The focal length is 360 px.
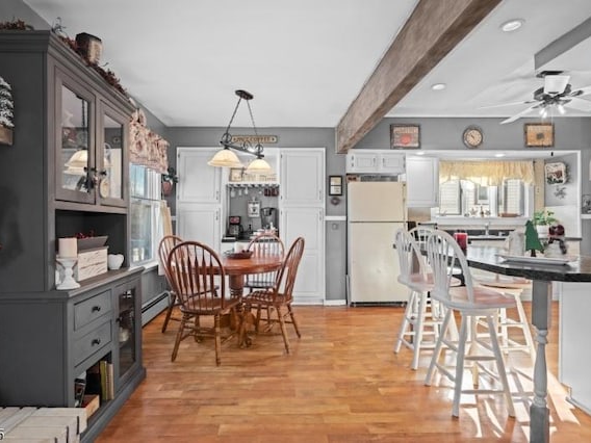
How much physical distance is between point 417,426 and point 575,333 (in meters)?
1.13

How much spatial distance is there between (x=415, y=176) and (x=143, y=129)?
12.0 feet

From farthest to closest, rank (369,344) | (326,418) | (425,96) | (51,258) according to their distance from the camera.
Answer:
1. (425,96)
2. (369,344)
3. (326,418)
4. (51,258)

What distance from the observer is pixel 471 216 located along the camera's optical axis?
18.6ft

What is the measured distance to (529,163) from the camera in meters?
5.56

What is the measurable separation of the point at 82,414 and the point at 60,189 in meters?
1.06

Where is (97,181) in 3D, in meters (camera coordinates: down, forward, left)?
(-0.23, 2.04, 1.15)

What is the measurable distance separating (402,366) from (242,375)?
123cm

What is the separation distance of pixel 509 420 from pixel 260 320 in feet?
7.40

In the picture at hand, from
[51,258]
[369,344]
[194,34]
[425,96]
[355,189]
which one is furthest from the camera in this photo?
[355,189]

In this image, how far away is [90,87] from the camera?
6.51 feet

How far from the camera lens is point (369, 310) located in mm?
4593

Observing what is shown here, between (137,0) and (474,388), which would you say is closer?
(137,0)

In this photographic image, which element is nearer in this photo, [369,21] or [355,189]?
[369,21]

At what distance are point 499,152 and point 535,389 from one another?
13.2ft

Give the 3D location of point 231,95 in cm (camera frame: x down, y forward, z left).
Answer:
(-132, 375, 67)

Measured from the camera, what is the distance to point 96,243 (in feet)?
6.92

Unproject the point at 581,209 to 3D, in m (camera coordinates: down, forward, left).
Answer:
(-0.16, 4.96, -3.79)

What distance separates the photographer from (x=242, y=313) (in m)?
3.31

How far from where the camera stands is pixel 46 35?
1.57 metres

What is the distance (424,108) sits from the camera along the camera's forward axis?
4.59 m

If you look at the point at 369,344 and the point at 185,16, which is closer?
the point at 185,16

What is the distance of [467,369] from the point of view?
111 inches
